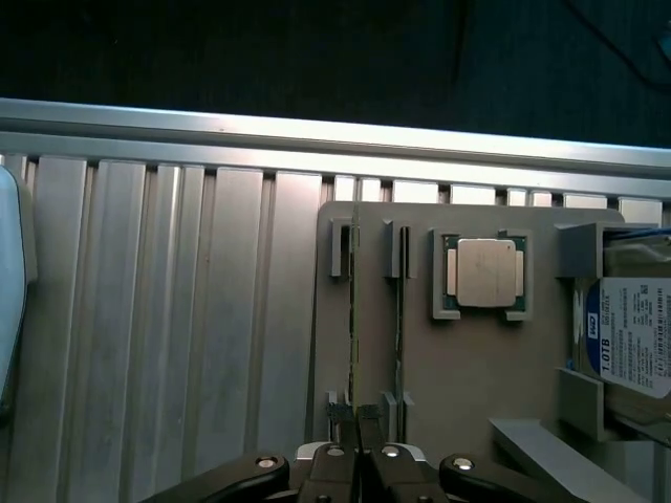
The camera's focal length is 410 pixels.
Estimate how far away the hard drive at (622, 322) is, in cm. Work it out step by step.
Actual span: about 10.2 cm
Edges: (622, 235), (622, 422)
Span in the image = 422 - 235 = 187 px
Distance = focal length * actual span / span in the image = 410 * 10.2 / 187 = 22.4 cm
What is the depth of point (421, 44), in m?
1.169
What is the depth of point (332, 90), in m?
1.145
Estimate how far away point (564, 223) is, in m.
0.276
